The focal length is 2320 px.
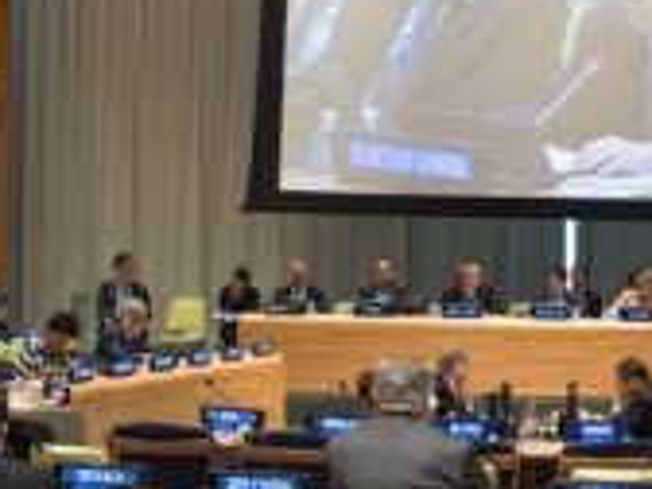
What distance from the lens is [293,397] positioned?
64.4 feet

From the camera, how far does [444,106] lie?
73.3 feet

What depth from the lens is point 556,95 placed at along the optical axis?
72.8 feet

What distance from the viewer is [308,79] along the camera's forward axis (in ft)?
73.9

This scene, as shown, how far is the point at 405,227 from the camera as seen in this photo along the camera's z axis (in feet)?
83.6

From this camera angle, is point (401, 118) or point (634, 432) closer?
point (634, 432)

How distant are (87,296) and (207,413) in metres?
13.0

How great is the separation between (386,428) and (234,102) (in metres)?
17.8

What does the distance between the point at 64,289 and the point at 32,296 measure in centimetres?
34

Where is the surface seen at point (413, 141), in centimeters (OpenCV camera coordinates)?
(84, -99, 2234)

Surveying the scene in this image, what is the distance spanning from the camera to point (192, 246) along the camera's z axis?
995 inches

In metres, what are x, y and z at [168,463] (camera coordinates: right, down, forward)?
(-0.71, 1.00, 10.73)

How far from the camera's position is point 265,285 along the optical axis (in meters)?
25.4

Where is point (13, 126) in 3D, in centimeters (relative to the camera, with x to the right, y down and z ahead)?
(-330, -126, 2528)

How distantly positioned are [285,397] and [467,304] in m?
2.10

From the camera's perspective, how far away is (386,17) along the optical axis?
2245 cm

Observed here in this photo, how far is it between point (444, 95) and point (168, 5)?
4.12 metres

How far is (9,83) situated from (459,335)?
7.35 metres

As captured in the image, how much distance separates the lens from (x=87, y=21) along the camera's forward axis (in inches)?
993
